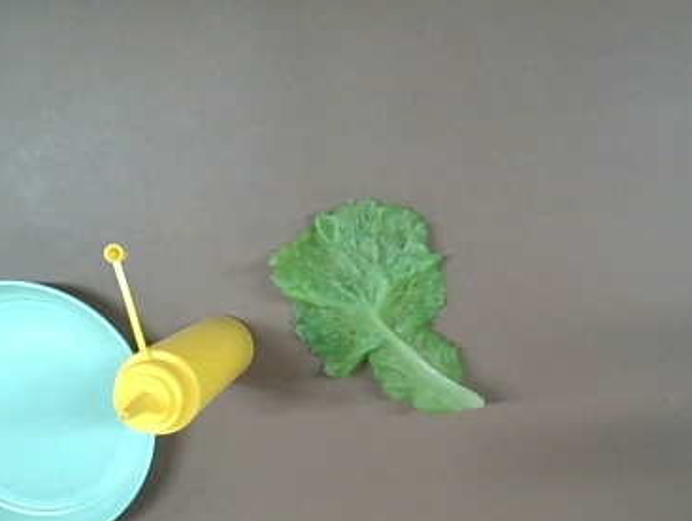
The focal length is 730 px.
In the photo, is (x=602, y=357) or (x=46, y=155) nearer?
(x=602, y=357)

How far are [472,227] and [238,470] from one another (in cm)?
24.9

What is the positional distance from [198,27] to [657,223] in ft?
1.13

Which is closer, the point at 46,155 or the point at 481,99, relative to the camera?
the point at 481,99

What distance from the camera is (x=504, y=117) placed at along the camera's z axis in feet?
1.66

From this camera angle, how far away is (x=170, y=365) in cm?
39.6

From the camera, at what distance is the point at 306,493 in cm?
53.5

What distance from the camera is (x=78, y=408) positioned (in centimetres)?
54.3

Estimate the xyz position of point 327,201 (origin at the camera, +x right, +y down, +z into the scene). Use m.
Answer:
(-0.012, -0.041, 0.522)

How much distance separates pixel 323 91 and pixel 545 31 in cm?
15.6

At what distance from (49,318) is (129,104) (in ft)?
0.53

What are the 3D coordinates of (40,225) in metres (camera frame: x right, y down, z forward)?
(-0.219, -0.024, 0.544)

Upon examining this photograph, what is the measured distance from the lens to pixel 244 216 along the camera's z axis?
52.9cm

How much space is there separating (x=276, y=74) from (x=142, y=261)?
16.3 centimetres

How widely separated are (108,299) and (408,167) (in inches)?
9.33

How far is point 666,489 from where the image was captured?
50.6 cm

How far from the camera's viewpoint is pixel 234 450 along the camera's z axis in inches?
21.22

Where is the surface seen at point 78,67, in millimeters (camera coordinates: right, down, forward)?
(-186, -133, 535)

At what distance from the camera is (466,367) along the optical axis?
517 mm

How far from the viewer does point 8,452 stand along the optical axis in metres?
0.55
